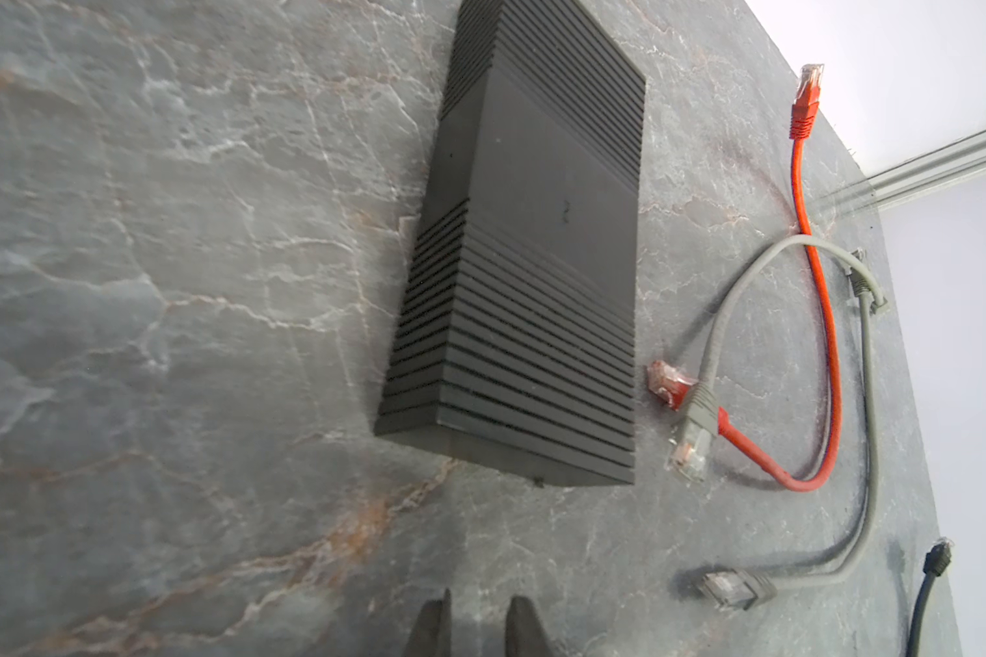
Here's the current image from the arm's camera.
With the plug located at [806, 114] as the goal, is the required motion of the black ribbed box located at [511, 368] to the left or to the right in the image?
right
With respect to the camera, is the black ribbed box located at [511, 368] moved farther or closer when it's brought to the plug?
farther
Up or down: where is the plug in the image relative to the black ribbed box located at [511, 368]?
up
